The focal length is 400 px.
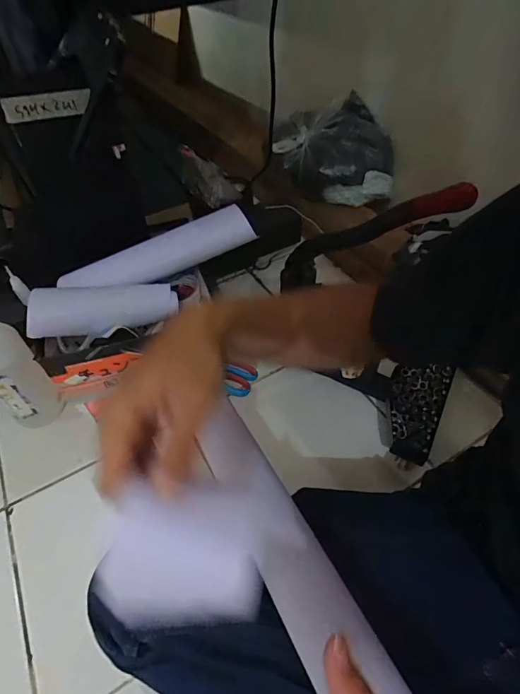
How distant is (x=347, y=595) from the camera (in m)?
0.360

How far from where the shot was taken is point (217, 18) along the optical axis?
4.525 feet

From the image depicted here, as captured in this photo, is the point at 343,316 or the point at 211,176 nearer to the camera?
the point at 343,316

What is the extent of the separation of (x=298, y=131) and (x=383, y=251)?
0.375 meters

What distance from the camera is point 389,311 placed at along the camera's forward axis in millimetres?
396

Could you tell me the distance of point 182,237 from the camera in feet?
2.082

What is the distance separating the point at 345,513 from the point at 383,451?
21.6cm

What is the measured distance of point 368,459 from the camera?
64.4 cm

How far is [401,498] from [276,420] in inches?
9.71

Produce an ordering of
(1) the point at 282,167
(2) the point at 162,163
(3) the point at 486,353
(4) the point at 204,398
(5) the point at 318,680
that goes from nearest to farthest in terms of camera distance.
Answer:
(4) the point at 204,398 < (5) the point at 318,680 < (3) the point at 486,353 < (2) the point at 162,163 < (1) the point at 282,167

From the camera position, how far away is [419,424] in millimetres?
627

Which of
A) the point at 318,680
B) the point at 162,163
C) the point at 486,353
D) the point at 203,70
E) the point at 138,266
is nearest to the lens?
the point at 318,680

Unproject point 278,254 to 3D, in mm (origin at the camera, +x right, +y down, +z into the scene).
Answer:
(42, -217, 944)

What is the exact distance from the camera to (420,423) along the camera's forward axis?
627 mm

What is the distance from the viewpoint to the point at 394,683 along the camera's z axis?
318 mm

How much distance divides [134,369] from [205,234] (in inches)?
17.27

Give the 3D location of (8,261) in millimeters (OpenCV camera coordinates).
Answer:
(-449, -153, 715)

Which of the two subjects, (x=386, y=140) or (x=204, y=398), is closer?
(x=204, y=398)

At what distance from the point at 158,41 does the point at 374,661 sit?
1950 mm

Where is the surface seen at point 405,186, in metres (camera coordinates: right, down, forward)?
(0.368, -0.406, 1.013)

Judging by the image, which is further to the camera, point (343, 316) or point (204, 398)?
point (343, 316)

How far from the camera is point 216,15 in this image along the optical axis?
1.374 m

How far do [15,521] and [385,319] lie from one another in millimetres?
611
